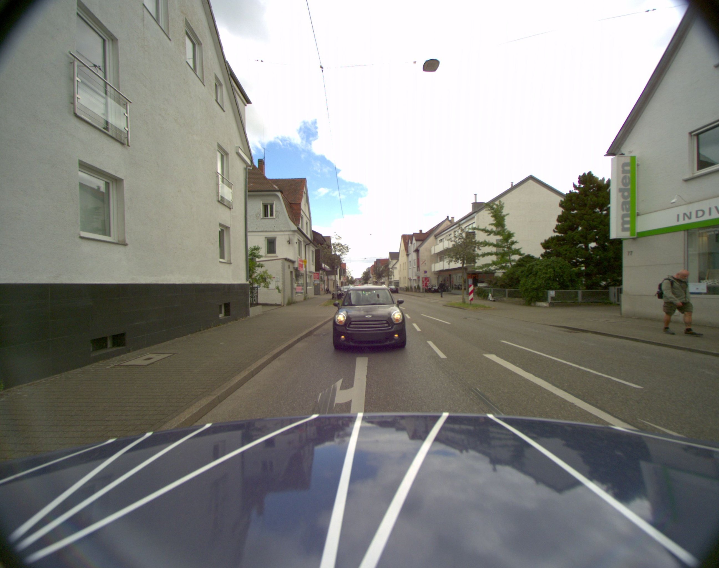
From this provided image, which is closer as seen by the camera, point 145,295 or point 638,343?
point 145,295

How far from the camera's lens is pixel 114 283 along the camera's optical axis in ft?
17.0

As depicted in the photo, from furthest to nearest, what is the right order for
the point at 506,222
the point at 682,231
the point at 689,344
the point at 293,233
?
the point at 506,222 → the point at 293,233 → the point at 682,231 → the point at 689,344

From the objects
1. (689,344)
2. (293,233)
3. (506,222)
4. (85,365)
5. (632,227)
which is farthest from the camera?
(506,222)

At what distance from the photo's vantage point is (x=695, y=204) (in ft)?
26.2

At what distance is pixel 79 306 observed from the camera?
4.49m

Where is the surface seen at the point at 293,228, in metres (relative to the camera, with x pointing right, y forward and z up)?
(-5.43, 20.19, 4.67)

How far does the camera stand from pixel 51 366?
4.09 meters

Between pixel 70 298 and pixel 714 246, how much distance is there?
1725 cm

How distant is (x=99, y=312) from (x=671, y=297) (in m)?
13.5

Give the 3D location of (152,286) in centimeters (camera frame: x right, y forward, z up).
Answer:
(-507, 614, 2)

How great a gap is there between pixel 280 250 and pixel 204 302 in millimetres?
12999

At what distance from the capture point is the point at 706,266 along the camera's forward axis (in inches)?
372

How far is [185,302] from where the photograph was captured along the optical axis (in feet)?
24.0

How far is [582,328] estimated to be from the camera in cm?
879

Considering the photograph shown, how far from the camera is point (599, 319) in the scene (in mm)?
10497

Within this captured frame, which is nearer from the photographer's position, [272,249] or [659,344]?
[659,344]

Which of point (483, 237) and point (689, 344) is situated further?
point (483, 237)

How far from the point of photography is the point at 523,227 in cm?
2725

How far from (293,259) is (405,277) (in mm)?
37434

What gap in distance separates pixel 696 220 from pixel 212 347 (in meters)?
14.9

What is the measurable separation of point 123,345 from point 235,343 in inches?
92.3

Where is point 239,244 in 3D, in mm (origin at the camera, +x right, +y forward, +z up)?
(-5198, 10831, 1805)
